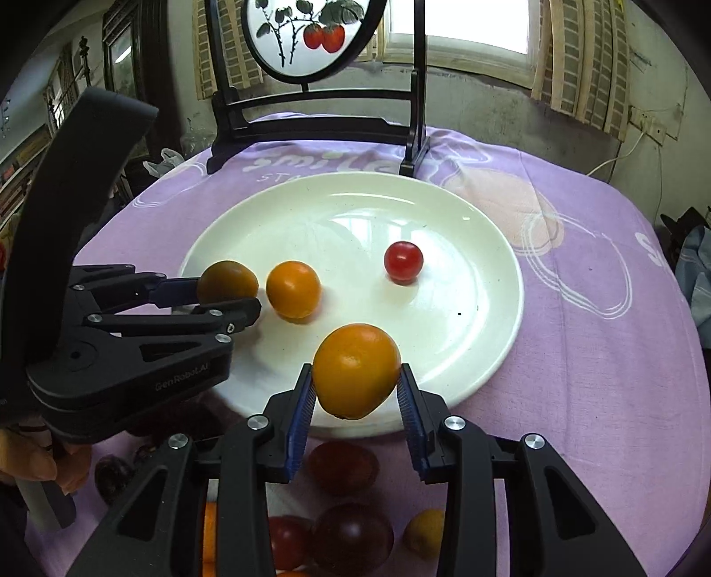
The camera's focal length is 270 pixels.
The point at (293,374) vs the point at (223,316): how much deeper into the scene is the first? Reply in plain English.
It's 36 mm deeper.
Can you tell how far the point at (580,391) is from the camera? Reply in plain English.
Estimated at 136 mm.
distance camera the point at (266,444)
Reply in plain English.
Maybe 69 mm.
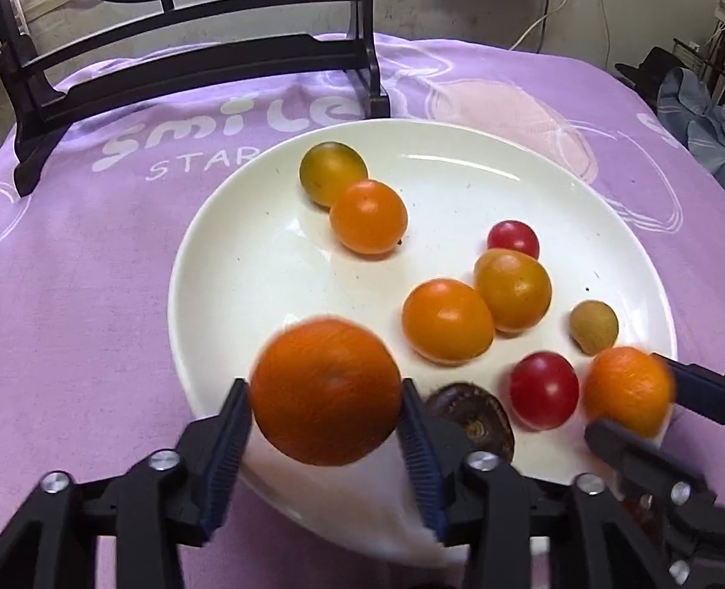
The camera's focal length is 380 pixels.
The point at (36,75) vs the point at (340,517): how much deeper into the scene is the first? Reply in plain English.
It's 124 mm deeper.
Can you tell how far the point at (539,136) is from the camera? Reply in plain English.
Estimated at 289 mm.
distance camera the point at (625,359)
Reply in plain English.
Maybe 123 mm.
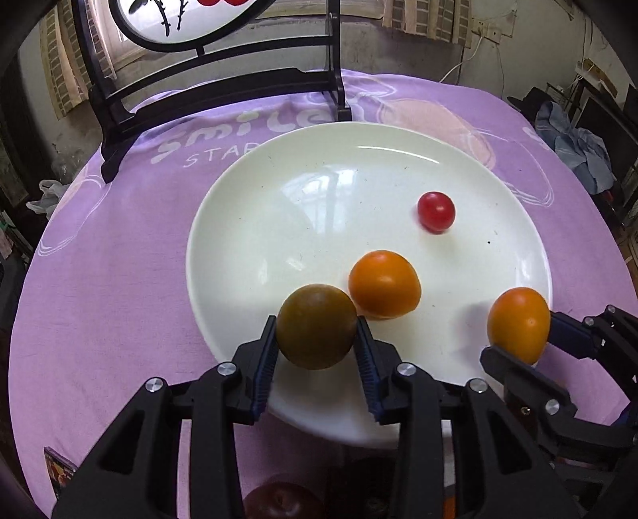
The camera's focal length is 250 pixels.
The point at (497,230) vs the point at (463,395): how much deeper into the scene is the first? Reply in plain English.
It's 102 mm deeper.
Can you tell how far the point at (241,374) is from the camera? Reply in plain English.
Estimated at 77 mm.
distance camera the point at (497,147)
Reply in plain English.
Maybe 237 mm.
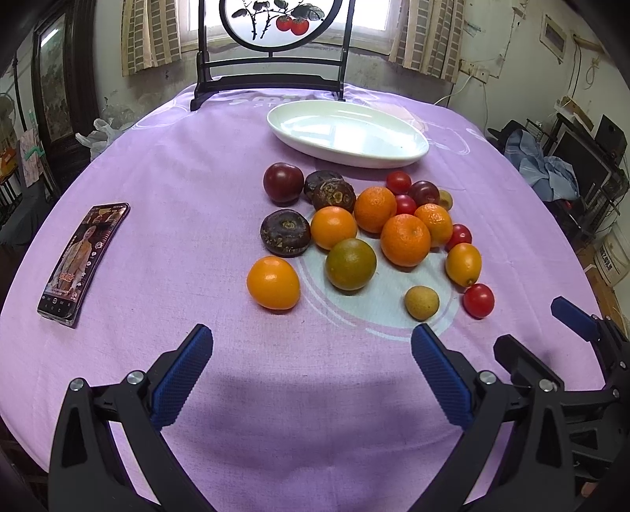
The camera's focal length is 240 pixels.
The point at (138,100) vs the point at (247,387): how much deeper into the scene is the first? Reply in plain English.
It's 745 mm deeper.
Can you tell how far the point at (142,162) is from the camera? Reply in plain English.
Estimated at 279 mm.
distance camera the point at (147,316)
Reply in plain English.
Maybe 155 mm.
